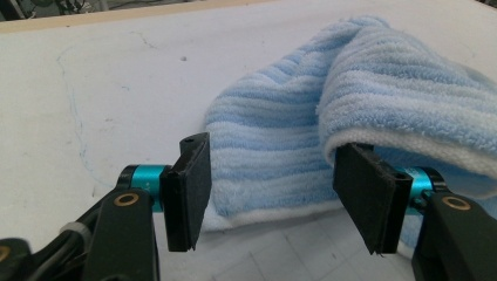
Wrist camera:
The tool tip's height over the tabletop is 3.7 cm.
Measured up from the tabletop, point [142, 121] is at 0.0 cm.
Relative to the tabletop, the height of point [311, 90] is 2.5 cm.
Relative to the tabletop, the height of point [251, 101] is 1.7 cm.
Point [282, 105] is 1.7 cm above the tabletop.
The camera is 12.5 cm above the tabletop.
